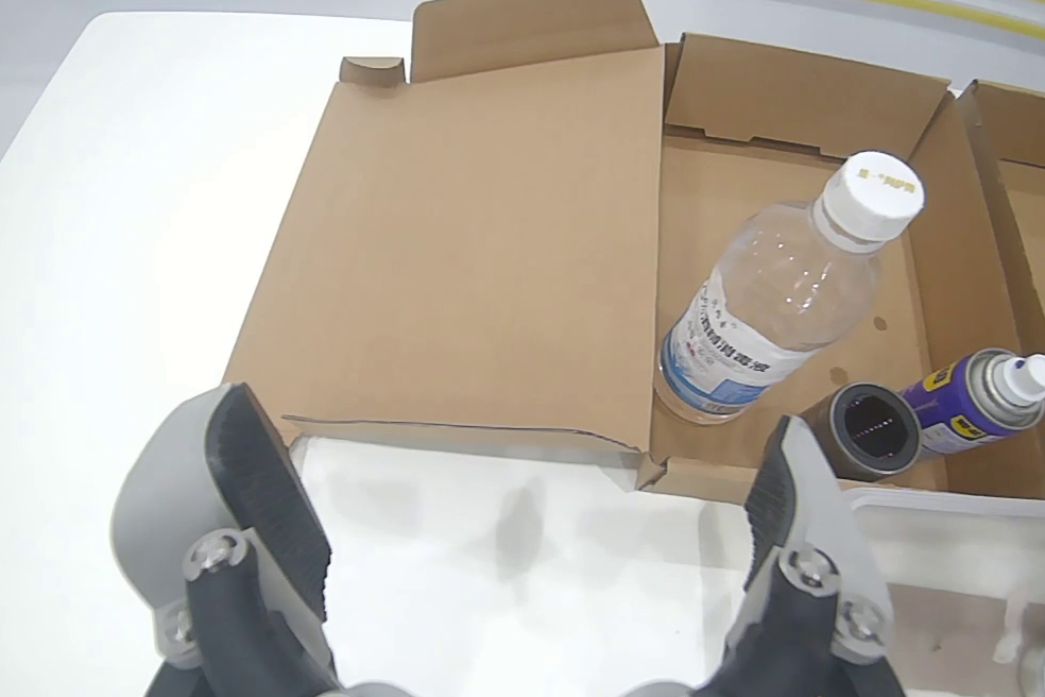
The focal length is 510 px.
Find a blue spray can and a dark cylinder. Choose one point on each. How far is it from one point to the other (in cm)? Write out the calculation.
Blue spray can: at (992, 393), depth: about 23.3 cm
Dark cylinder: at (864, 428), depth: about 27.2 cm
Gap across the image: about 4.4 cm
Depth gap = 27.2 - 23.3 = 3.9 cm
Distance = sqrt(gap across the image^2 + depth gap^2) = sqrt(4.4^2 + 3.9^2) = 5.9 cm
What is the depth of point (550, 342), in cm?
29.2
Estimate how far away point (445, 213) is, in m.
0.350
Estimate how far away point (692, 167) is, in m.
0.401
